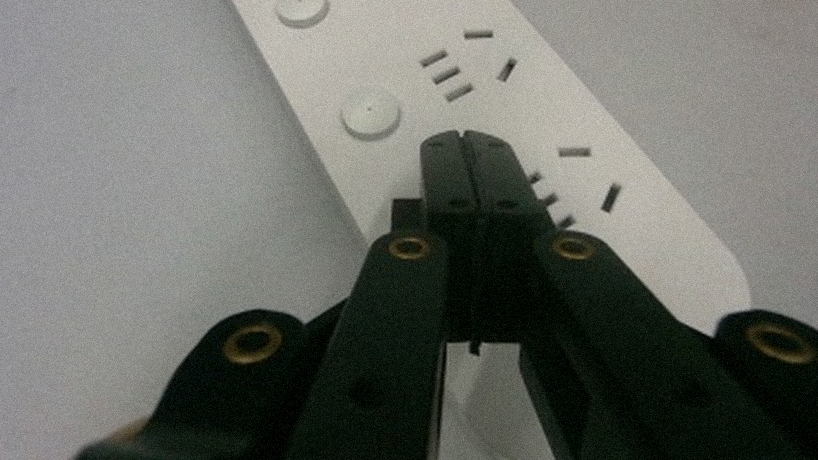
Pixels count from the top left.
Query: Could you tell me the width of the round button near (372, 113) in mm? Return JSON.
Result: {"answer_mm": 14}
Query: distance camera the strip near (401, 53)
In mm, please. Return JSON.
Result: {"answer_mm": 127}
